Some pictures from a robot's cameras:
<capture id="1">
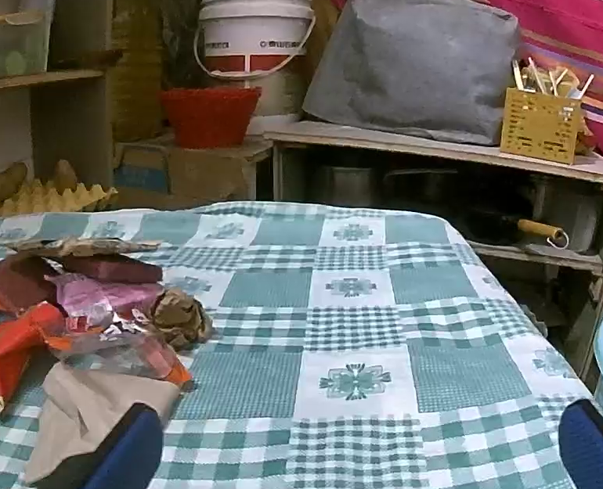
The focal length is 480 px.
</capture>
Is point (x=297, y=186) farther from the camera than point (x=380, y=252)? yes
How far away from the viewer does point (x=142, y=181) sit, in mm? 991 millimetres
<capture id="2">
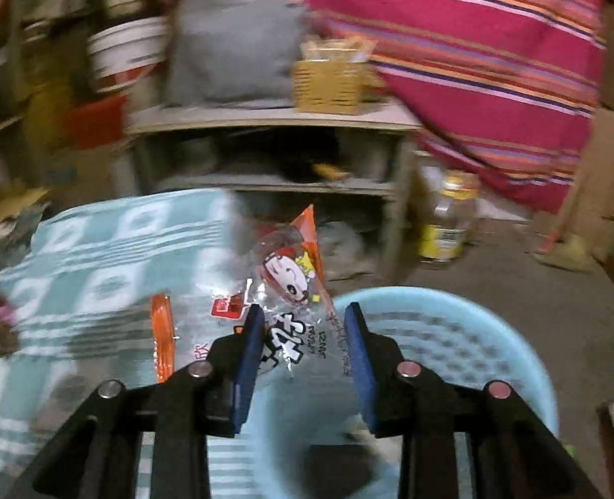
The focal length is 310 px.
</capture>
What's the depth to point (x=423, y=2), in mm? 700 millimetres
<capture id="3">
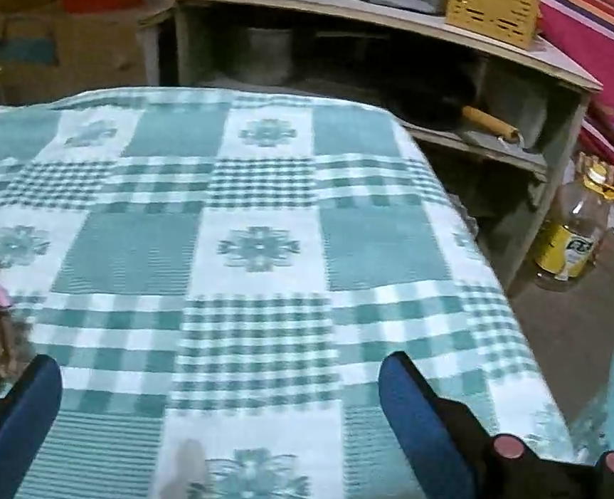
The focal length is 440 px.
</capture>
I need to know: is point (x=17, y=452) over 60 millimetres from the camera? yes
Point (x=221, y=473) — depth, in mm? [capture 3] 162 millimetres
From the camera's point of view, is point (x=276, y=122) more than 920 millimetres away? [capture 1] yes
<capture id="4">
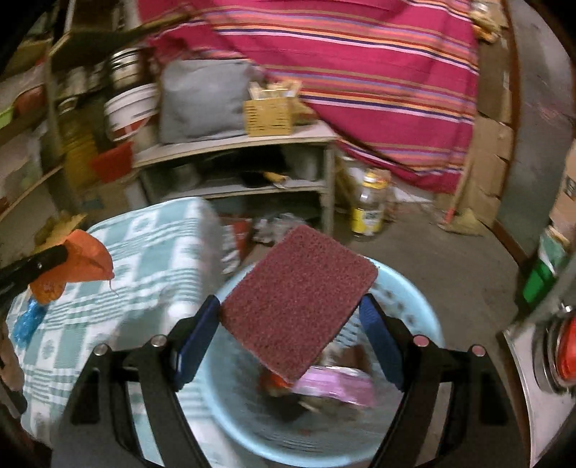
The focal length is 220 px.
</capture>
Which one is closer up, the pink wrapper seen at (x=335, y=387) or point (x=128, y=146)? the pink wrapper seen at (x=335, y=387)
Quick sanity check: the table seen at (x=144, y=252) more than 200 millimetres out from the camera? yes
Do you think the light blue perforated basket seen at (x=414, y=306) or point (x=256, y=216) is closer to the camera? the light blue perforated basket seen at (x=414, y=306)
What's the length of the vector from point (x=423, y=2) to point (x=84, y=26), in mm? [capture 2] 1243 millimetres
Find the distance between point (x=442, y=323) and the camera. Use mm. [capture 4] 660 millimetres
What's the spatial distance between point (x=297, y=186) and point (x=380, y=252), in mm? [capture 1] 552 millimetres
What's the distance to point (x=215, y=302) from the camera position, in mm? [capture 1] 432 millimetres
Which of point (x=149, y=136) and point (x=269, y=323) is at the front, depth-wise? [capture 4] point (x=269, y=323)
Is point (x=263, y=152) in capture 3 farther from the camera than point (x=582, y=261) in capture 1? no
